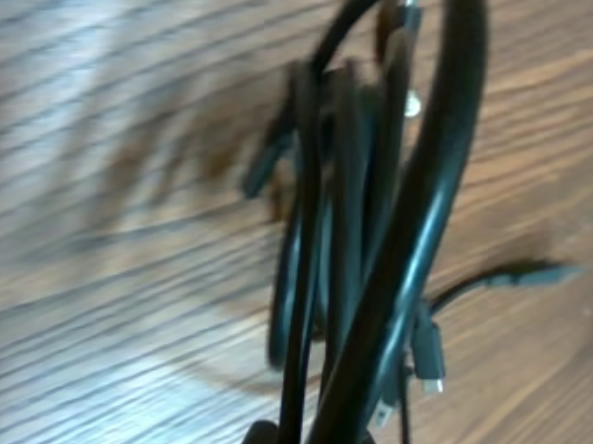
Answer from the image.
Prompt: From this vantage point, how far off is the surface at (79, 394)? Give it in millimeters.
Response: 184 millimeters.

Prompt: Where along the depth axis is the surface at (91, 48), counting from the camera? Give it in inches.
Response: 6.5 inches.

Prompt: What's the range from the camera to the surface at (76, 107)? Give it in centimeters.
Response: 16.7 centimeters.

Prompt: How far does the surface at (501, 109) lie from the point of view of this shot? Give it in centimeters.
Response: 24.4 centimeters.

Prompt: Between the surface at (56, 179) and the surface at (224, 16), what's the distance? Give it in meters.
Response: 0.071 meters.

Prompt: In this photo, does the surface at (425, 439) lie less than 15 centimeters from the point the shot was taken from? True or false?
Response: False.

